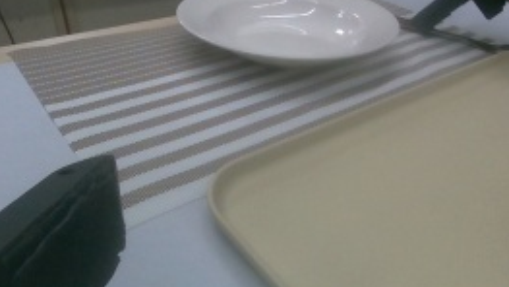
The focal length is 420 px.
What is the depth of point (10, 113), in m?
0.30
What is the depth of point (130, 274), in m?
0.20
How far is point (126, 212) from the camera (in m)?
0.23
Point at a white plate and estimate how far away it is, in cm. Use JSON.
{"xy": [287, 22], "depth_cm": 46.1}
